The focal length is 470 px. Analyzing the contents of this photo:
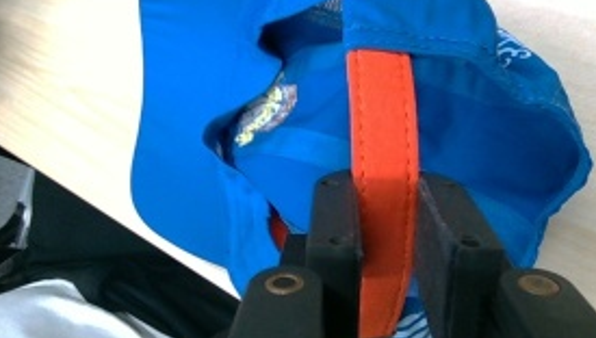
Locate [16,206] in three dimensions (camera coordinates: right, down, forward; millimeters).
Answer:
(-844, 116, 1501)

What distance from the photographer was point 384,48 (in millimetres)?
121

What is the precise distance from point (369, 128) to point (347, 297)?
5.0 centimetres

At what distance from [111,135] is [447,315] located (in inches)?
11.88

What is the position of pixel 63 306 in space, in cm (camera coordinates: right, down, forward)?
(-16.8, 10.0, 35.5)

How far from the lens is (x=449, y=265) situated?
74 millimetres

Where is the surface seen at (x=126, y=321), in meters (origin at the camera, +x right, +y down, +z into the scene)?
(-0.120, 0.109, 0.345)

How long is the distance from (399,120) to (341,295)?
0.174ft

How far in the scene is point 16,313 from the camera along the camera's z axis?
350 millimetres

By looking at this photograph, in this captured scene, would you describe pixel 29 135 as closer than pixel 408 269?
No

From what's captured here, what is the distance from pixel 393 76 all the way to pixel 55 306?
333 millimetres

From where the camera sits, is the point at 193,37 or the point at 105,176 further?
the point at 105,176

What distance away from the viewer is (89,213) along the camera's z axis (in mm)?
434

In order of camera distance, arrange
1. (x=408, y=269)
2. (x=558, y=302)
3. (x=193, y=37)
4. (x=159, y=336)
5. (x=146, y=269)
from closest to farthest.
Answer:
(x=558, y=302) < (x=408, y=269) < (x=193, y=37) < (x=159, y=336) < (x=146, y=269)

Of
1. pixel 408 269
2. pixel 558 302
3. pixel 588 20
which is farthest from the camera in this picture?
pixel 588 20

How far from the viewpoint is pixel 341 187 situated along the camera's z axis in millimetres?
108

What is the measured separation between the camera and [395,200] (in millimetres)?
111

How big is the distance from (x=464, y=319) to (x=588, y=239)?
0.454ft

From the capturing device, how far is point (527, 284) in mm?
68

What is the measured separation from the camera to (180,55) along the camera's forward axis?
26.4 centimetres

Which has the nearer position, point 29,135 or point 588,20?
point 588,20

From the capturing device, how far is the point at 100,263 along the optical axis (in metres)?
0.385

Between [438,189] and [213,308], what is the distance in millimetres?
278
